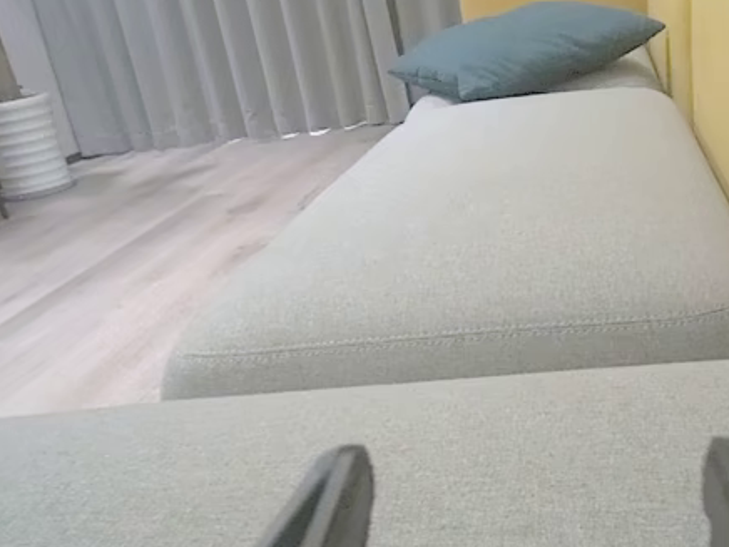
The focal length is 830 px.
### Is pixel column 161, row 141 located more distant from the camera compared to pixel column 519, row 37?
Yep.

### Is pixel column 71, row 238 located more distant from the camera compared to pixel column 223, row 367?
Yep.

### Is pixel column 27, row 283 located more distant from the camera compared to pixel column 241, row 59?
Nope.

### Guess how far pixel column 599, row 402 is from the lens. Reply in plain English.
0.44 m.

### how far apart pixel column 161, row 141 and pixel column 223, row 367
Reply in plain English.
I'd say 3.73 m.

